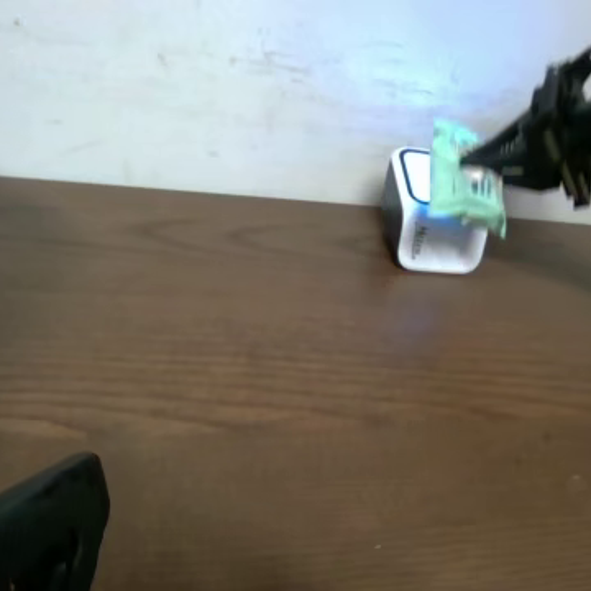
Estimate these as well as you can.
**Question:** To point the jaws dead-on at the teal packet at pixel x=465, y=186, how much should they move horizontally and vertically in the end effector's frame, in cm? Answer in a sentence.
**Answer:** To line the gripper up with the teal packet at pixel x=465, y=186 in its own frame, it should move 9 cm right and 5 cm down.

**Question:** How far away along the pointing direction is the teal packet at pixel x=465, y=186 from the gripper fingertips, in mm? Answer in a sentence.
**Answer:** Ignoring sideways offset, the teal packet at pixel x=465, y=186 is ahead of the fingertips along the gripper's axis by 391 mm.

